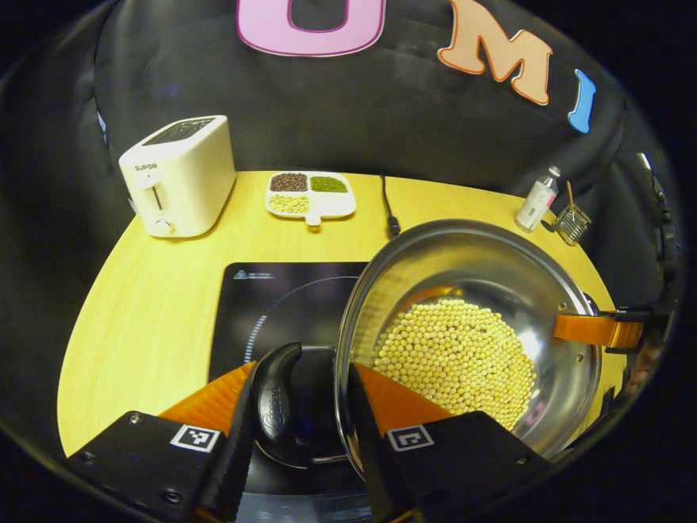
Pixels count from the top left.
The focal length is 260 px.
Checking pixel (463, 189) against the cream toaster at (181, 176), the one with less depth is the cream toaster at (181, 176).
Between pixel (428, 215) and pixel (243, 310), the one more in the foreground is pixel (243, 310).
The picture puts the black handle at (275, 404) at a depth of 9.7cm.
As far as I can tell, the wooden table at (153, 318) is 23.8cm from the camera.
